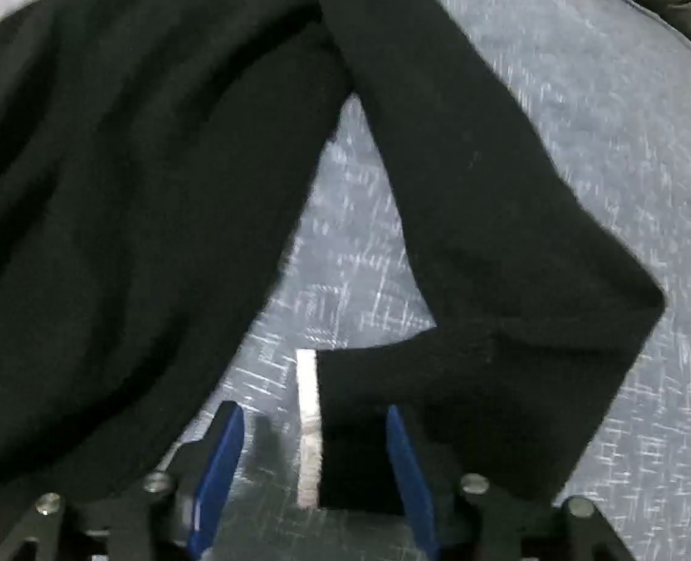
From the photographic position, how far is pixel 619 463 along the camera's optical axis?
0.412 feet

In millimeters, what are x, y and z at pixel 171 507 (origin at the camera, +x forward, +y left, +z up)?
(63, 37, -48)

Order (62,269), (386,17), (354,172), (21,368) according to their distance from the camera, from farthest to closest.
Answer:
(386,17) > (354,172) > (62,269) > (21,368)

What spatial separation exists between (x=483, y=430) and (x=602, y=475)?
0.249 feet

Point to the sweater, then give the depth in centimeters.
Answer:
[103,203], 14.6 centimeters

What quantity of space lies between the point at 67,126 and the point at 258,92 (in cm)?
11.5

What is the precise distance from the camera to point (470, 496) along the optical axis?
0.068 m

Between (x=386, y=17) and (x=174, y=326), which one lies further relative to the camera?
(x=386, y=17)

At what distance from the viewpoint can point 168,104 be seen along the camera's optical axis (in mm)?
171

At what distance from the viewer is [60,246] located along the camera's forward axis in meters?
0.136

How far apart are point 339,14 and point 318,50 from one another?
3.8 centimetres

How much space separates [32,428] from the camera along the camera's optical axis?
102mm

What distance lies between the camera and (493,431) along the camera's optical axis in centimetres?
11.9

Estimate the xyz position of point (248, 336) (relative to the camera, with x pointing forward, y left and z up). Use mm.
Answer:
(141, 38, -22)

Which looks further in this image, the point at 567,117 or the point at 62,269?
the point at 567,117

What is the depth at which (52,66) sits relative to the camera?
170mm

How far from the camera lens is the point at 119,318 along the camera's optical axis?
0.131m

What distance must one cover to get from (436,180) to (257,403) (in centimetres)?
12.3
